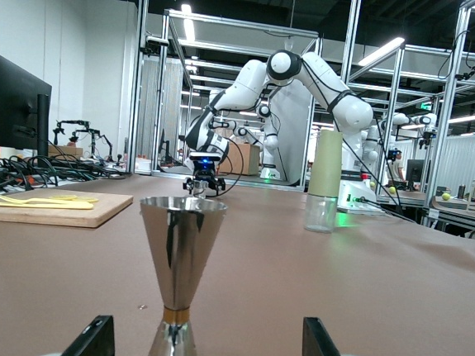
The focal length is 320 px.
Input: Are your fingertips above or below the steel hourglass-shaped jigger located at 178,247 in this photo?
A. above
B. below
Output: B
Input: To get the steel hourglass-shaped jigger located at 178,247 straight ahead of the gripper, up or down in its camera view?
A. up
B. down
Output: A
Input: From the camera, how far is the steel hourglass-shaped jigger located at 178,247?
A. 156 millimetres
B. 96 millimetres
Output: A
